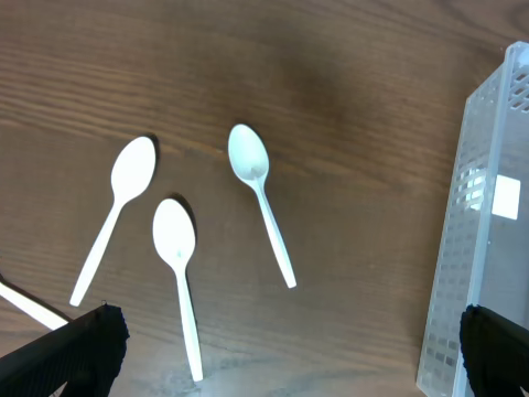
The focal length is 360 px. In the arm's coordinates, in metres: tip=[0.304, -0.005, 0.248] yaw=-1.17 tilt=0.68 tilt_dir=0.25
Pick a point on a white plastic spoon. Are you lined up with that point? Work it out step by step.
White plastic spoon: at (133, 169)
Going straight down, the gripper lands at: (256, 291)
Error right in the picture: about -0.122 m
Error up in the picture: about 0.115 m
Picture right, in the arm's axes = (cos(yaw), sin(yaw)) = (cos(-1.17), sin(-1.17)) = (0.390, -0.921)
Picture up, in the arm's axes = (-sin(yaw), cos(yaw)) = (0.921, 0.390)
Move = error right * picture right + error up * picture up = -0.122 * (0.390, -0.921) + 0.115 * (0.921, 0.390) = (0.058, 0.157) m
Goal = tip + move = (0.304, -0.005) + (0.058, 0.157) = (0.362, 0.152) m
Distance to move = sqrt(0.058^2 + 0.157^2) = 0.167 m
Lined up (within 0.02 m)? 0.167 >= 0.02, so no
